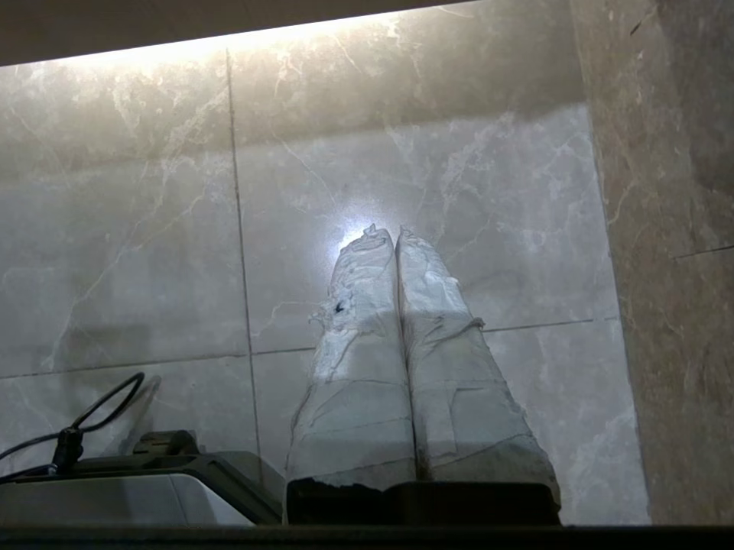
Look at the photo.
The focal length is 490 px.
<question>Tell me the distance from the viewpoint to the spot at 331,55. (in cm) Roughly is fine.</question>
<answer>80</answer>
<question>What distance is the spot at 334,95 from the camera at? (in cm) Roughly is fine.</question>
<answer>79</answer>
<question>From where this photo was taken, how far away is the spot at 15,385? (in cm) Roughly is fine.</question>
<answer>77</answer>
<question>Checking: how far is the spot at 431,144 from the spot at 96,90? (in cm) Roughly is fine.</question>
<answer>56</answer>
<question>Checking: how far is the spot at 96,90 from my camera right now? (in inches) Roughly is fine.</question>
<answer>32</answer>
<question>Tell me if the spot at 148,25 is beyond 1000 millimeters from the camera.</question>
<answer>No</answer>
